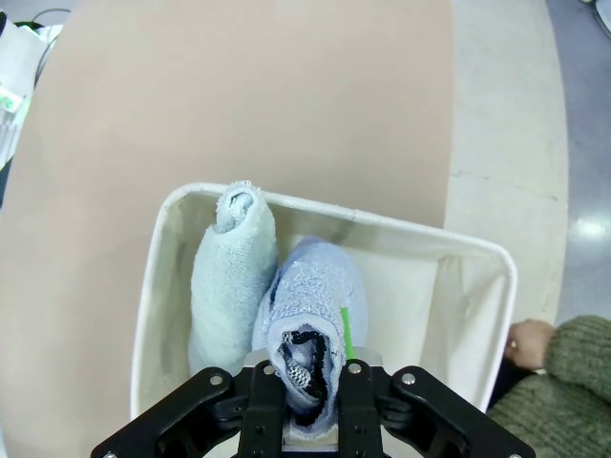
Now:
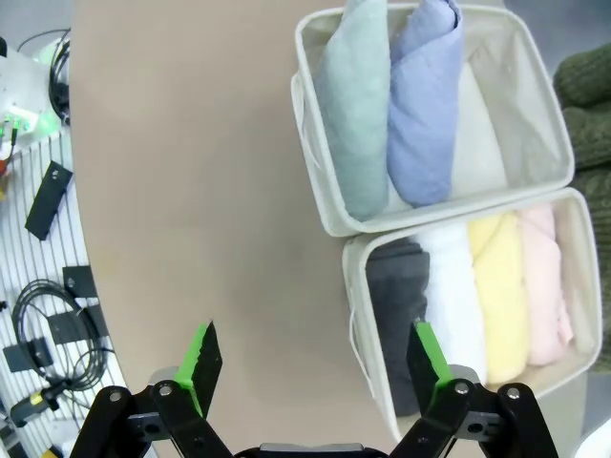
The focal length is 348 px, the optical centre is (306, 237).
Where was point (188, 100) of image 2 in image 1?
[107, 182]
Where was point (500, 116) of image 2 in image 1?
[434, 349]
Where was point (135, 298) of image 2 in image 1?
[16, 338]
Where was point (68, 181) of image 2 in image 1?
hidden
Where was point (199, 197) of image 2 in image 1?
[83, 287]
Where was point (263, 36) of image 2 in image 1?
[208, 137]
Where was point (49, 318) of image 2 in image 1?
out of view
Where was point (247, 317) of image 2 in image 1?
[93, 409]
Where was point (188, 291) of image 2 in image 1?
[54, 361]
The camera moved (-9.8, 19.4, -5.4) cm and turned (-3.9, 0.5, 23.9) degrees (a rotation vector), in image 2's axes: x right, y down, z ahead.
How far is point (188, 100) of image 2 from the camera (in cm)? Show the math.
Same point in image 1: (107, 182)
Lens distortion: too large to triangulate
Depth ≈ 41.8 cm
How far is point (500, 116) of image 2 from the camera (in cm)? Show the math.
Same point in image 1: (434, 349)
Lens distortion: too large to triangulate
Depth ≈ 39.8 cm
